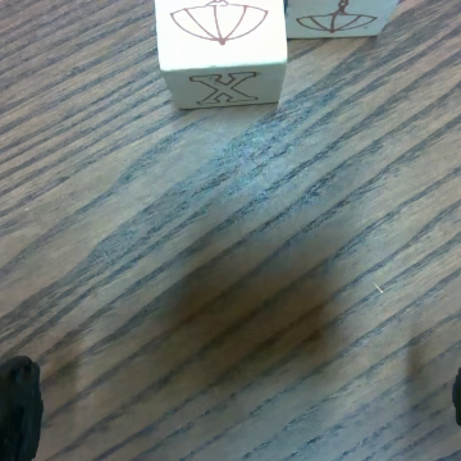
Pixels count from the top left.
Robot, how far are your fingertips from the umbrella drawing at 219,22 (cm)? around 8.2 cm
